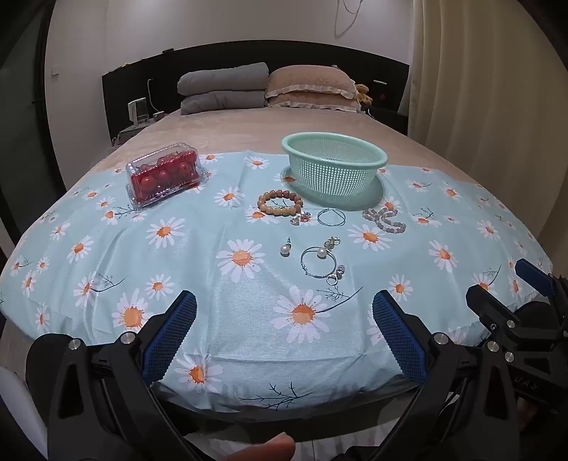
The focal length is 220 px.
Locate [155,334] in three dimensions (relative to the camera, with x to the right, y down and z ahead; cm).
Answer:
(-5.1, 4.1, 6.9)

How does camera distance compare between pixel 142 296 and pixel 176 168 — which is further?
pixel 176 168

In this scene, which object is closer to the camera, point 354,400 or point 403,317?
point 403,317

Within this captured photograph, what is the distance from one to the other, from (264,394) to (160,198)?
1.204ft

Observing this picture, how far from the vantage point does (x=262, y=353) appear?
0.190 metres

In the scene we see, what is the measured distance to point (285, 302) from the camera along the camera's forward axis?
226mm

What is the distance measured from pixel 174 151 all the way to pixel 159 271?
278mm

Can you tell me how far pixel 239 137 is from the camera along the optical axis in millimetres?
652

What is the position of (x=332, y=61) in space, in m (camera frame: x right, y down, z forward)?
(0.424, -1.471, 1.443)

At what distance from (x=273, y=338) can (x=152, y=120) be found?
6.277 ft

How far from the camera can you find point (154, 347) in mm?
63

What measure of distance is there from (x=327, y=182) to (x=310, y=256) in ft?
0.491

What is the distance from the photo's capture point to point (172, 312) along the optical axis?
0.278 ft

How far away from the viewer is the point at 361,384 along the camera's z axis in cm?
17.5

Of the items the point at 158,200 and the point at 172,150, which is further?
the point at 172,150

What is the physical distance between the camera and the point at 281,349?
0.632 ft

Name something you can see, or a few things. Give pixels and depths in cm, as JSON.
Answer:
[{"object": "green basket", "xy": [333, 166], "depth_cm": 32.0}, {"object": "daisy cloth", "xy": [198, 270], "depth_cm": 24.8}]

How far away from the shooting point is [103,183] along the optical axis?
441 mm
